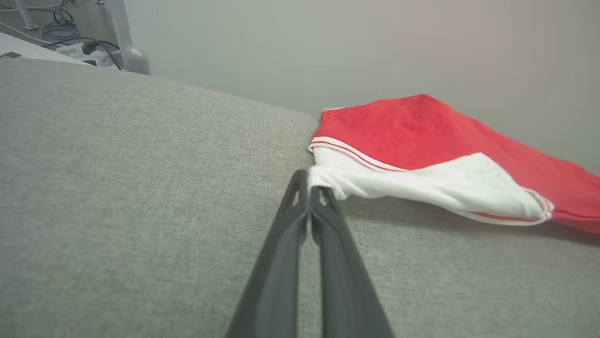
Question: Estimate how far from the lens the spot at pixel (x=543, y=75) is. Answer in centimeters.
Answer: 34.8 cm

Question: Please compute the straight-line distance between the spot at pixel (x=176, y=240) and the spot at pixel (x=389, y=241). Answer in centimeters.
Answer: 11.6 cm

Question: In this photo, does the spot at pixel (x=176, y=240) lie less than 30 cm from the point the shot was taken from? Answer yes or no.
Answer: yes

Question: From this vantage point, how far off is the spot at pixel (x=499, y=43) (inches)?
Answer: 12.9 in

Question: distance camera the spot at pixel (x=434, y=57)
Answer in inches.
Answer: 14.2 in

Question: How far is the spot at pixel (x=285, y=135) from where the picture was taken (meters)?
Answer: 0.182 m

